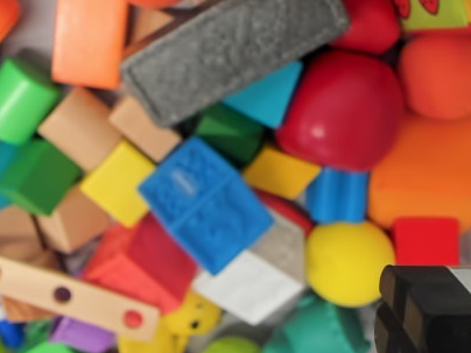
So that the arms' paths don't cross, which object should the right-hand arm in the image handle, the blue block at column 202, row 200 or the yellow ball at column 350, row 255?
the yellow ball
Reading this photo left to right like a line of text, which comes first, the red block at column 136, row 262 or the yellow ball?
the red block
